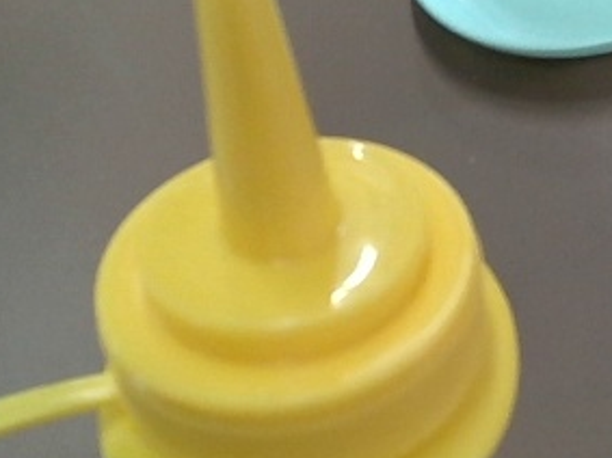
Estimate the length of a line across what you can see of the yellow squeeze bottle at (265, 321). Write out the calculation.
Actual span ≈ 5.0 cm
Edge pixels: (97, 273), (515, 394)
Span in the image = √((515 - 97)² + (394 - 273)²) = 435 px
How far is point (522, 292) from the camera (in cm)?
33.0
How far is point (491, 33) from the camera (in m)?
0.370
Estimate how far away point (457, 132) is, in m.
0.379
